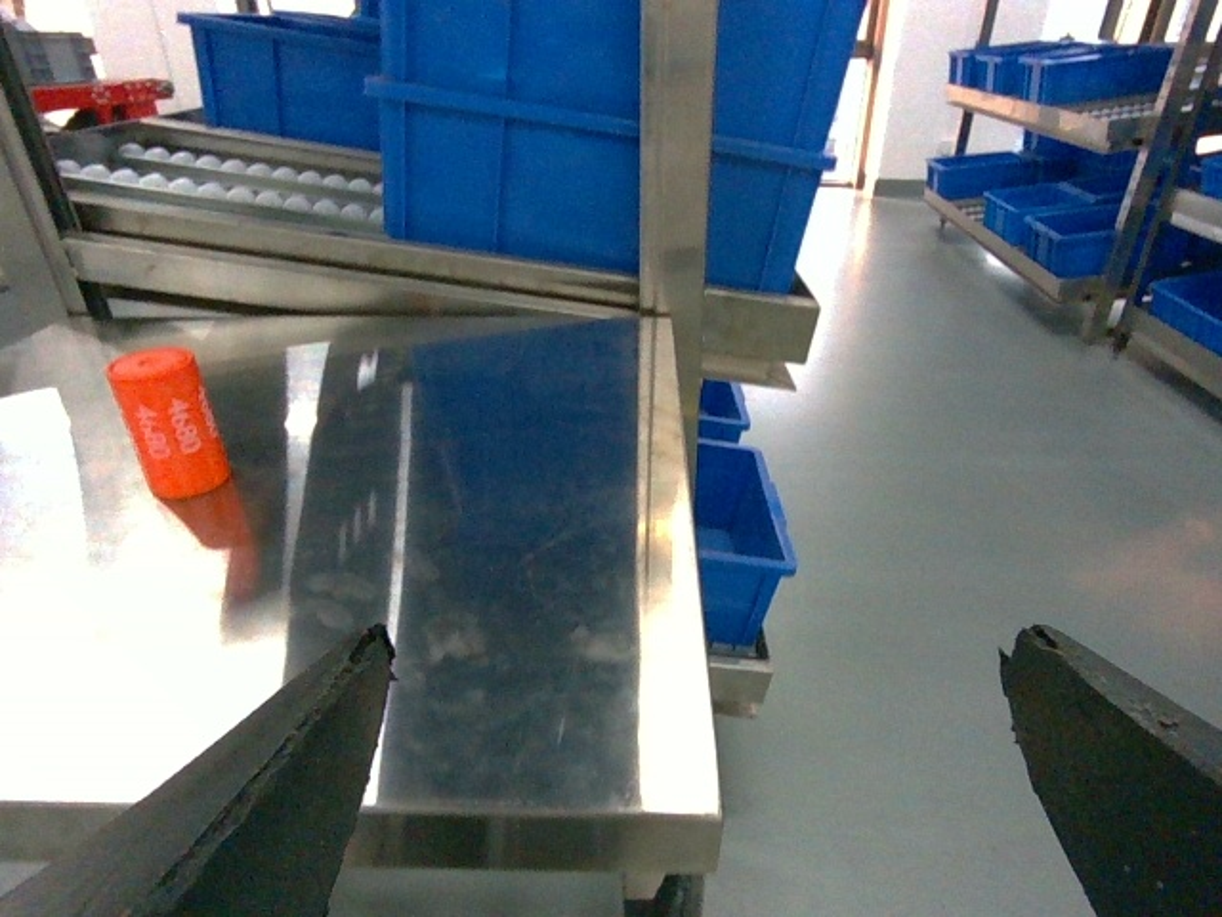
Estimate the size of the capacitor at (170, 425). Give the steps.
Real size ≈ 9.3 cm
Opposite edges: (145, 350), (194, 496)
Size in pixels = sqrt((194 - 145)^2 + (496 - 350)^2) = 154 px
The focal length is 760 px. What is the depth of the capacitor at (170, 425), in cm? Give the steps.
Distance from the camera = focal length * real size / size in pixels = 760 * 9.3 / 154 = 45.9 cm
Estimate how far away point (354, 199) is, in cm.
104.3
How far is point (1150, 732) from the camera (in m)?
0.079
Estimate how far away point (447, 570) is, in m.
0.413
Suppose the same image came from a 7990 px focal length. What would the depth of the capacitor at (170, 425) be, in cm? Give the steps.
Distance from the camera = focal length * real size / size in pixels = 7990 * 9.3 / 154 = 482.5 cm
